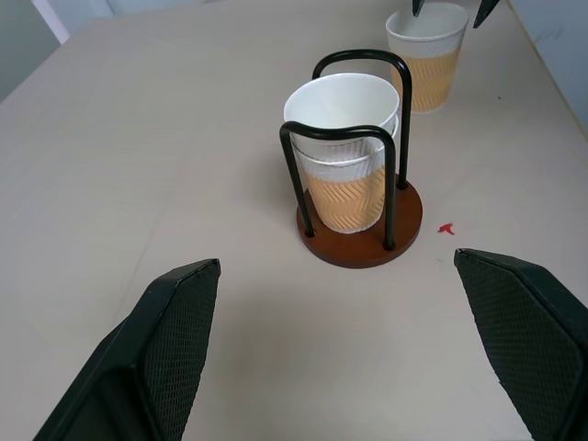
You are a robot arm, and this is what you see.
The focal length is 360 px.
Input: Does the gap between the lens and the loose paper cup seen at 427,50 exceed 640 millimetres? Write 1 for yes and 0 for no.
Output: 0
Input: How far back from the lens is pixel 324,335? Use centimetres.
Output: 25.0 centimetres
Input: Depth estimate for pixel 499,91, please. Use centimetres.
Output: 36.3 centimetres
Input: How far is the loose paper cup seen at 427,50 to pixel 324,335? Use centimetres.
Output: 25.4 centimetres
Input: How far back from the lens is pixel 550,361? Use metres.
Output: 0.065 metres
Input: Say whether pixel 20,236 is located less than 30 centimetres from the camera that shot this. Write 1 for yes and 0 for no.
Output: 0
